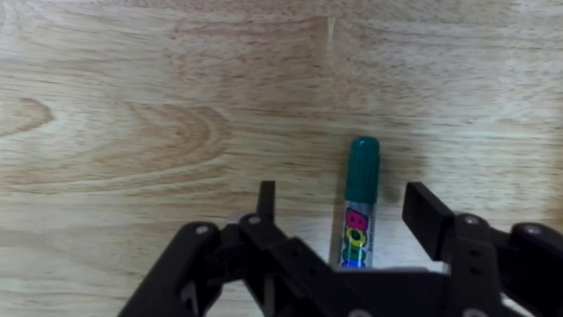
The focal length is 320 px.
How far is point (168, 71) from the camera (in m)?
0.174
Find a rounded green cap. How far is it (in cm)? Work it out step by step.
Location: (362, 178)
Edge pixels: (360, 202), (366, 137)
Size in the image = √((366 - 360)² + (202 - 137)²) = 65 px
Real size ≈ 3.4 cm
Depth = focal length × real size / size in the image = 320 × 3.4 / 65 = 16.7 cm
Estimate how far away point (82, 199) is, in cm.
17.7
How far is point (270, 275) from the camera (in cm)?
9.9
